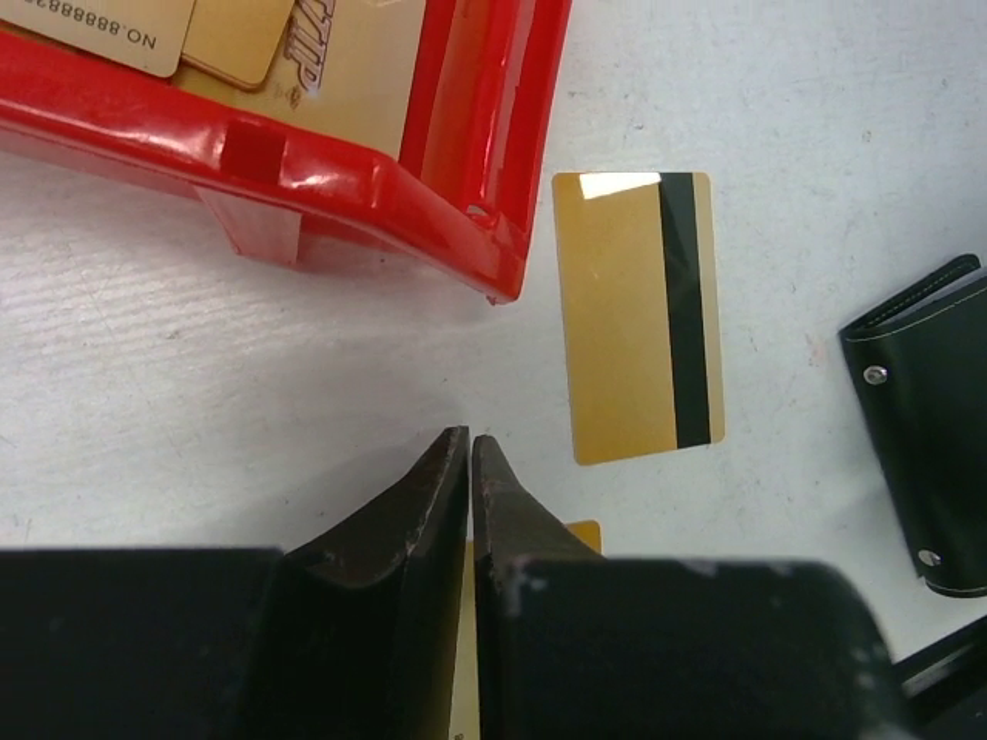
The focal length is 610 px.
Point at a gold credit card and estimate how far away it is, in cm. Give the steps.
Pixel: (633, 230)
Edges: (630, 173), (648, 452)
Size in the image = sqrt((648 - 630)^2 + (452 - 173)^2) = 280 px
Real size ≈ 8.4 cm
Distance = focal length * real size / size in the image = 610 * 8.4 / 280 = 18.3 cm
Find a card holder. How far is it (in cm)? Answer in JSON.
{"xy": [913, 350], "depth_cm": 19.7}
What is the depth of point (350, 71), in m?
0.150
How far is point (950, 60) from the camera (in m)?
0.218
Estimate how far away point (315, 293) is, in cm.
15.3
